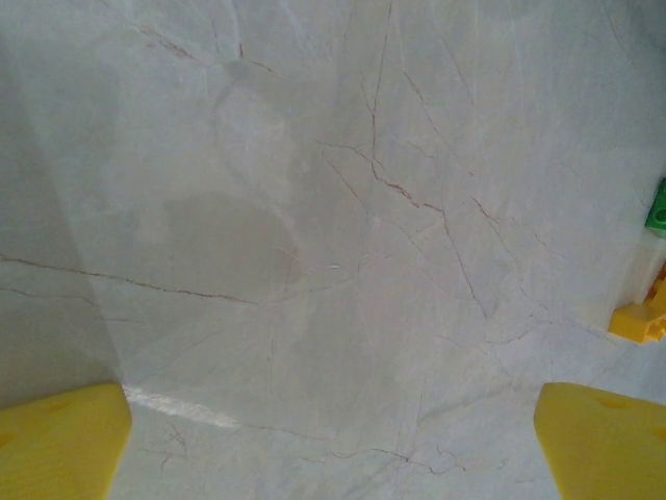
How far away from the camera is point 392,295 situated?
135mm

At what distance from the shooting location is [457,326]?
161mm

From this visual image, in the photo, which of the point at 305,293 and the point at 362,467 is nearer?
the point at 305,293

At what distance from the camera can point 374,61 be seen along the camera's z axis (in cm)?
10.7

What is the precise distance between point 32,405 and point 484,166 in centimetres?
14.4

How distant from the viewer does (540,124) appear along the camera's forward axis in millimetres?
157

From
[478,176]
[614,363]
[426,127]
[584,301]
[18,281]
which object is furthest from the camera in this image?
[614,363]

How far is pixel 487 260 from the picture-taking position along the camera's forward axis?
0.529ft

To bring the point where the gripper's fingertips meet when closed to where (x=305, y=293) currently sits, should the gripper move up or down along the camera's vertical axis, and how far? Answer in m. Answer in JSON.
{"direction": "up", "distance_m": 0.023}

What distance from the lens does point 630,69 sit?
0.606 ft

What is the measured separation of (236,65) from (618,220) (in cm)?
22.6

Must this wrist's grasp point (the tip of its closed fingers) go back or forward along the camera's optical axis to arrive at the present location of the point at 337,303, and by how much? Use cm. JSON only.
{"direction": "forward", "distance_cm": 3.0}

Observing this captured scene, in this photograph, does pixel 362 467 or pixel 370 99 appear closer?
pixel 370 99

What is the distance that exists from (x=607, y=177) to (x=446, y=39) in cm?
13.5

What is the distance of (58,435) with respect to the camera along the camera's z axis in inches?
2.80

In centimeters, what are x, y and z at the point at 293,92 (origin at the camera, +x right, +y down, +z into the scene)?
(-0.8, -3.8, 9.7)

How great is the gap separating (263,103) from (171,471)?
96 mm

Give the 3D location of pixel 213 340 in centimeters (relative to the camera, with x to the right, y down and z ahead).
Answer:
(-2.8, 2.2, 10.3)

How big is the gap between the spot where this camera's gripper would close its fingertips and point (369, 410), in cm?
5.8

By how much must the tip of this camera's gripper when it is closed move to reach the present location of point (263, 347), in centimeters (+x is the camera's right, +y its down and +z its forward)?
(-1.8, -0.9, 1.9)

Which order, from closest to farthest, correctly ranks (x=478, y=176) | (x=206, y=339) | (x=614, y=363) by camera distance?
(x=206, y=339) → (x=478, y=176) → (x=614, y=363)

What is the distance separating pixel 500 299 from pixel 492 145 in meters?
0.067

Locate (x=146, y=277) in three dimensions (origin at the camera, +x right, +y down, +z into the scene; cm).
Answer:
(-4.0, 0.6, 8.9)

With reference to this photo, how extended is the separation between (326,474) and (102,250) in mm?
107

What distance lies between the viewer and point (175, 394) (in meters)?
0.101

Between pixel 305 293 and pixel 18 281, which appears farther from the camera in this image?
pixel 305 293

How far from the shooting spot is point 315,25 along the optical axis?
3.76 inches
